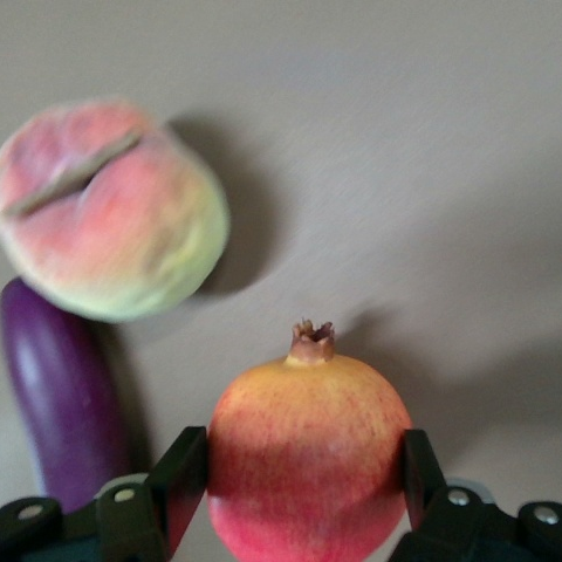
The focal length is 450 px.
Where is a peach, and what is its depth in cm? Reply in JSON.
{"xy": [109, 216], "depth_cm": 14.3}
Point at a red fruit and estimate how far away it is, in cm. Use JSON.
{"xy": [307, 427], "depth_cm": 13.2}
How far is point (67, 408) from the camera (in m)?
0.203
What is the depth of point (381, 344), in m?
0.198
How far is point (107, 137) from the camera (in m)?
0.150
